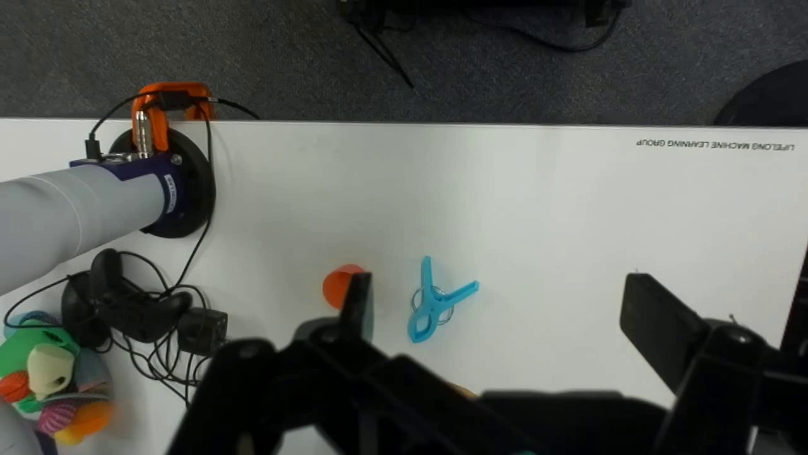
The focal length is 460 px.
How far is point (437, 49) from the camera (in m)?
1.23
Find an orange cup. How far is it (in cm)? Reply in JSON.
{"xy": [338, 280], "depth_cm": 60.9}
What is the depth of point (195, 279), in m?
0.70
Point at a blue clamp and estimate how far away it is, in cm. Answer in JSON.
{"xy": [439, 302], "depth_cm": 61.3}
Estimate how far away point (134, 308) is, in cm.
66.5
